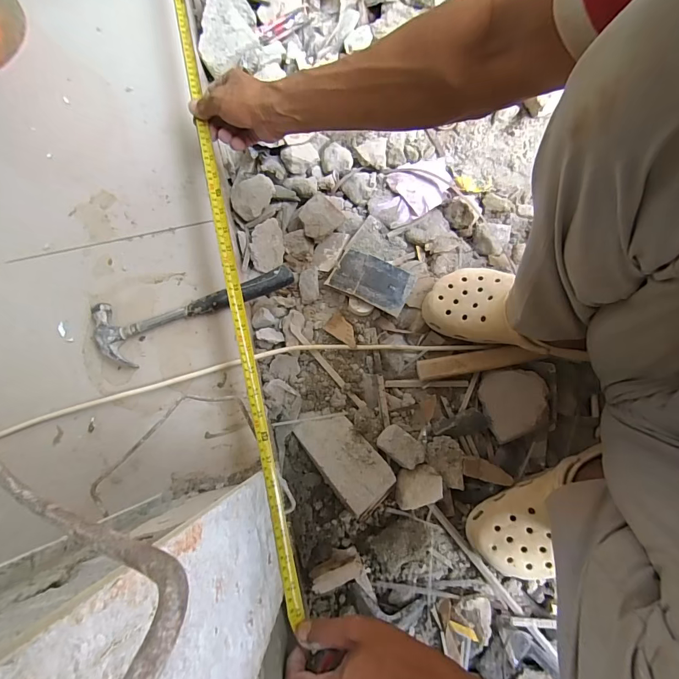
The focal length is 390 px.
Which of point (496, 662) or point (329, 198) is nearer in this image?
point (496, 662)

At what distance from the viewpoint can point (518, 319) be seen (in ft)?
1.41

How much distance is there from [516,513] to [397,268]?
374 millimetres

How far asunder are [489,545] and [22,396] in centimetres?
63.5

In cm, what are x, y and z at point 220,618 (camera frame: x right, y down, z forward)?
(-6.8, 16.1, 22.3)

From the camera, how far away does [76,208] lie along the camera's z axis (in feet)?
1.85

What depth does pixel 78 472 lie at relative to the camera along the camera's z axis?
19.47 inches

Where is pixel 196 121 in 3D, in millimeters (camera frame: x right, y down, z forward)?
(-186, -284, 502)

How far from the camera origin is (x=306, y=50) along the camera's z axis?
0.70 meters

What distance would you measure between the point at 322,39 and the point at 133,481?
2.542 ft

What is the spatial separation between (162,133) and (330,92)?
338 mm

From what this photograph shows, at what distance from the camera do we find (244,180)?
0.66 m

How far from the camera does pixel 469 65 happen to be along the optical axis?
31.1 cm

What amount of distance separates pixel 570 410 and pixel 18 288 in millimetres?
797

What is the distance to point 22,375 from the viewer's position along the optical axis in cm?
51.7

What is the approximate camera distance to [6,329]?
0.53 meters

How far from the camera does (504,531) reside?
1.601 feet

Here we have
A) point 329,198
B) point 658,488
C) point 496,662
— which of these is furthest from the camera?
point 329,198

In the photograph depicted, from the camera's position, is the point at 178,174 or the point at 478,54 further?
the point at 178,174

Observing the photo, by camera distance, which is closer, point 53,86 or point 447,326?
point 447,326

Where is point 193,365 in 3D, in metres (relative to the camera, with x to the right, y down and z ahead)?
(-0.196, 0.035, 0.518)

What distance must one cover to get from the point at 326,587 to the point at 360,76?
60.8 cm

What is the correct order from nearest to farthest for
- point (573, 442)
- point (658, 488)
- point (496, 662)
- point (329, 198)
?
point (658, 488), point (496, 662), point (573, 442), point (329, 198)
